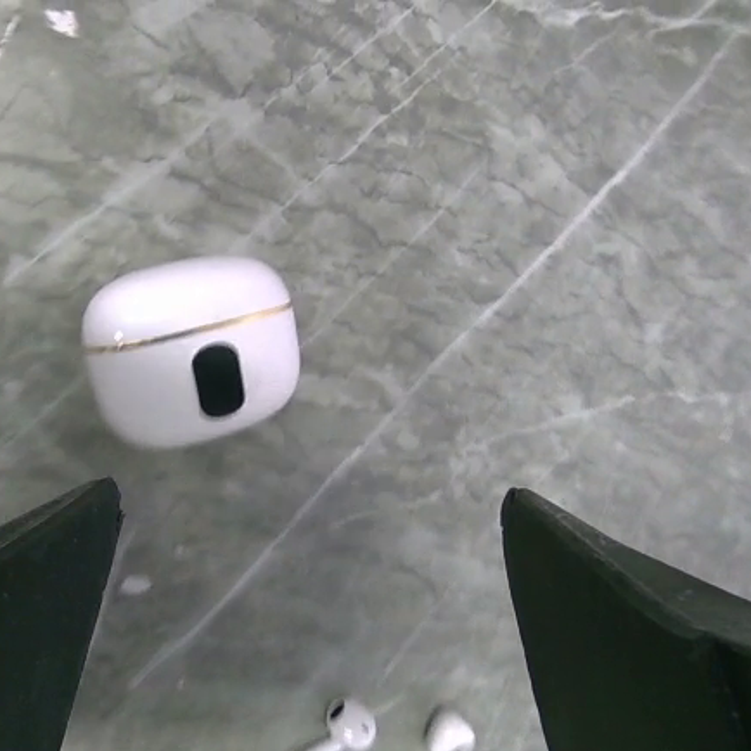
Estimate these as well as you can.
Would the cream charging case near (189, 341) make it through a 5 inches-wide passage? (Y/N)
Y
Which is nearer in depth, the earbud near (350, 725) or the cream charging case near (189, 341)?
The closer one is the cream charging case.
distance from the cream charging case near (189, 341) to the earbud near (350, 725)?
My estimate is 5.9 inches.
